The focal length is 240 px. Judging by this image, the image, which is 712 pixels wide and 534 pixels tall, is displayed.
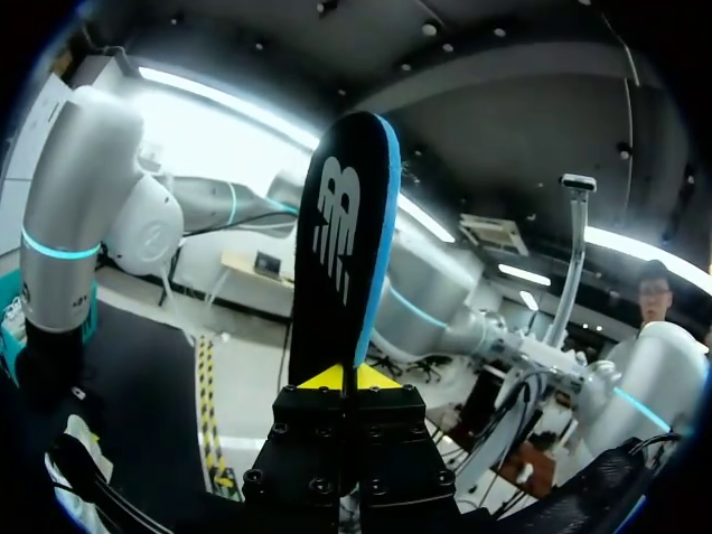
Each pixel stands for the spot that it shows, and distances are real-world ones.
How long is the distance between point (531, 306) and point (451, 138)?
5062 millimetres

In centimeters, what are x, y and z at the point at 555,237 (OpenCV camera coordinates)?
(362.6, -55.8, 313.7)

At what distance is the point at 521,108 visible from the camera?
1545 millimetres

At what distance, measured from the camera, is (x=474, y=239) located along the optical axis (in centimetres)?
377.1

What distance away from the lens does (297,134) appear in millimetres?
2526

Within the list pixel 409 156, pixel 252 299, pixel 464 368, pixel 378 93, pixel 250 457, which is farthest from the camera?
pixel 464 368

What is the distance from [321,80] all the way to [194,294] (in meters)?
3.233

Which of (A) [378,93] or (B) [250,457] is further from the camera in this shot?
(A) [378,93]

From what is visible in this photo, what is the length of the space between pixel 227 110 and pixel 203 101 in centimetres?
40.3

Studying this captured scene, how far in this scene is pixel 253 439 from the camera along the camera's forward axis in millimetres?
1131

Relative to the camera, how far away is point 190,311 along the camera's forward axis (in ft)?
7.470

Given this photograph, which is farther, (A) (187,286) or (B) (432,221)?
(B) (432,221)

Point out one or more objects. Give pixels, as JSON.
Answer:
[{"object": "insole", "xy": [342, 239]}]

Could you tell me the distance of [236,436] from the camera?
42.63 inches

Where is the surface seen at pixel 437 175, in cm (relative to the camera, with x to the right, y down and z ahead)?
(138.2, -157.0, 366.0)

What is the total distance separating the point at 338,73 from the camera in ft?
7.014

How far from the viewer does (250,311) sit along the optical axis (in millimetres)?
3056

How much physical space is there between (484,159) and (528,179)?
2.318ft
